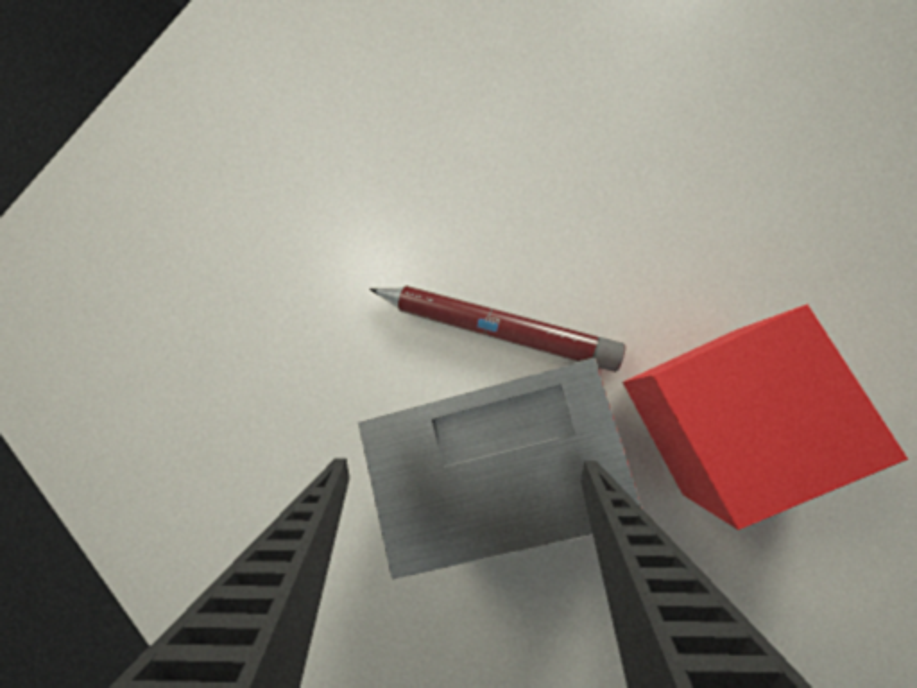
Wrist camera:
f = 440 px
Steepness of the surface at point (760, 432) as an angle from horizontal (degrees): 0°
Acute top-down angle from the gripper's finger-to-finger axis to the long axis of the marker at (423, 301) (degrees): 17°
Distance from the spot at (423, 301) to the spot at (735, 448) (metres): 0.154 meters
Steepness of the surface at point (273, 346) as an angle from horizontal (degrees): 0°
